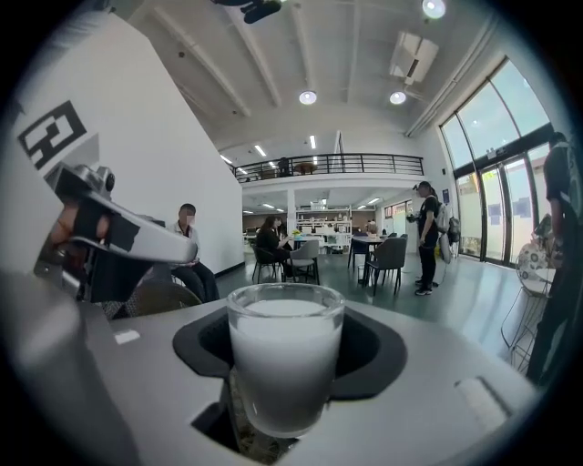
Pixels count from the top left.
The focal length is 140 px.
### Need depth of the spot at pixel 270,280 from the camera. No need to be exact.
Approximately 2.3m

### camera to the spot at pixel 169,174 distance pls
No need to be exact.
Approximately 1.3m

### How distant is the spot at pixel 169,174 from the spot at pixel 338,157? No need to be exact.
Approximately 5.1m

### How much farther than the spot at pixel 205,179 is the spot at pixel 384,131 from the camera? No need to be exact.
Approximately 1.8m

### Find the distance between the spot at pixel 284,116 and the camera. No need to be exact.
Approximately 4.2m

